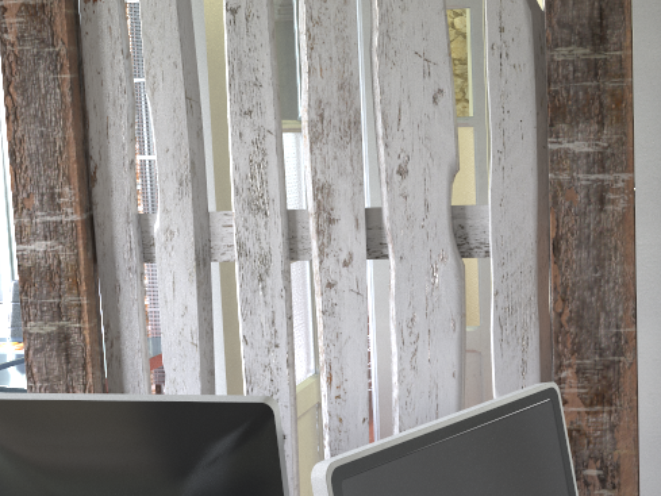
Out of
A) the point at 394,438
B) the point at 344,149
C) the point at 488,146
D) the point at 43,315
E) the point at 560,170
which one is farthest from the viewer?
the point at 488,146

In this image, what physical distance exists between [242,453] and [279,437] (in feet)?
0.18

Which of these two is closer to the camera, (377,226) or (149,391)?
(377,226)

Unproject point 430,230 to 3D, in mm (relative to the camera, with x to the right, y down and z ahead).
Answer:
(225, -39, 2681)

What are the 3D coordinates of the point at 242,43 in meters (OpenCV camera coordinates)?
(-0.20, -0.46, 2.76)

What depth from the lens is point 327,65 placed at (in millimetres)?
2707

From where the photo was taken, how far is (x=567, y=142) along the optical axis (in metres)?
2.53

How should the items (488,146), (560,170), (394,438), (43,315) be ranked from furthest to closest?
(488,146) → (43,315) → (560,170) → (394,438)

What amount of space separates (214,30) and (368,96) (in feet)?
6.27

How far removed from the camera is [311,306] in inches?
165

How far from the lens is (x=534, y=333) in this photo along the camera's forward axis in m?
2.64

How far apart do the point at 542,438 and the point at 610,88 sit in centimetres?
114

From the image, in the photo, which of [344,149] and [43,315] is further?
[43,315]

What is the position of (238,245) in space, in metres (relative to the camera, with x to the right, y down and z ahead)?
(-0.21, -0.01, 2.81)

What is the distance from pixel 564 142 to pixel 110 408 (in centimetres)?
127

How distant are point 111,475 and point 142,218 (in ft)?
4.25

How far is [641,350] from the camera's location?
8.31 feet

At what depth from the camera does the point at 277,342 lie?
281cm

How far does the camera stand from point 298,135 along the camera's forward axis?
4.09m

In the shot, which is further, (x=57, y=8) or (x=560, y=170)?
(x=57, y=8)

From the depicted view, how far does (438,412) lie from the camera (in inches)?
107

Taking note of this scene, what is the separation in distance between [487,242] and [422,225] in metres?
0.15

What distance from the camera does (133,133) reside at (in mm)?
2868
